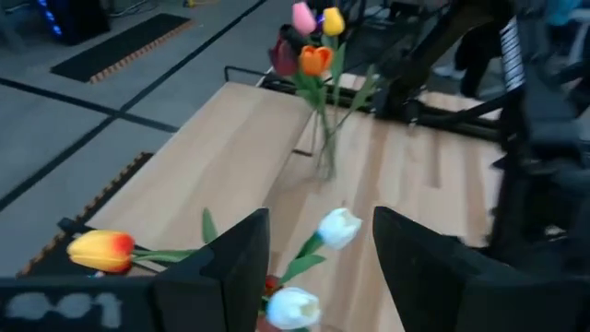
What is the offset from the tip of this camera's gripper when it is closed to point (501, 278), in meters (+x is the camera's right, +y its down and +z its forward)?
(0.030, 0.003, -0.052)

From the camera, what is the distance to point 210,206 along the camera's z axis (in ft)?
1.326

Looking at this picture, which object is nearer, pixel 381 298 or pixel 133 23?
pixel 381 298

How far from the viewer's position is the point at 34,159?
1.675m

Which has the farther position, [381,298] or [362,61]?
[362,61]

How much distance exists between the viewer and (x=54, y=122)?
188.9 cm

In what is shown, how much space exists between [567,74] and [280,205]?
64.9 cm

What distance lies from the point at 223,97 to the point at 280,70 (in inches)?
8.19

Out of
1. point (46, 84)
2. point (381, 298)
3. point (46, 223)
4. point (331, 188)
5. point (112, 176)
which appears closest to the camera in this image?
point (381, 298)

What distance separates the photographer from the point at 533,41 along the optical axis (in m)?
0.364

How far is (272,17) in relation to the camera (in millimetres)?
3251

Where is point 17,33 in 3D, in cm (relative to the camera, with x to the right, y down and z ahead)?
(-245.5, -118.9, 260.8)

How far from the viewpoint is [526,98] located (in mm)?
348

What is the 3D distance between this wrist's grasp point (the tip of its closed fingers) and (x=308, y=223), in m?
0.463

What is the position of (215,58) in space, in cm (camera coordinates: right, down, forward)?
(-70.5, -95.2, 257.0)

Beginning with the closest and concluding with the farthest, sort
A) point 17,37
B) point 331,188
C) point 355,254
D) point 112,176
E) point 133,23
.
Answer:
point 355,254 < point 331,188 < point 112,176 < point 17,37 < point 133,23

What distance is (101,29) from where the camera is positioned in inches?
110.15

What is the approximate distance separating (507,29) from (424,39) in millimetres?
234

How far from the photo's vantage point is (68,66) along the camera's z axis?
2352mm

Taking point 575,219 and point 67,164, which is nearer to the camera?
point 575,219

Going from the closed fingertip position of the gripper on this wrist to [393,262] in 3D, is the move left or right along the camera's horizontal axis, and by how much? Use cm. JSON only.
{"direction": "right", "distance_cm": 1.9}

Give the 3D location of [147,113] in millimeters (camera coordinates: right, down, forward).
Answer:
(-1001, -369, 1995)

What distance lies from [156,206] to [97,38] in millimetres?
3115

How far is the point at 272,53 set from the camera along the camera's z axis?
1.329 ft

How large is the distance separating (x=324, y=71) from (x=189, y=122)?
26.0cm

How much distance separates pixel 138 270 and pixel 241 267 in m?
0.349

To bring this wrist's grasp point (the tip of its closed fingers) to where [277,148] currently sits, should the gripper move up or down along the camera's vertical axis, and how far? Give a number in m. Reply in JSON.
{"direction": "up", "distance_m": 0.051}
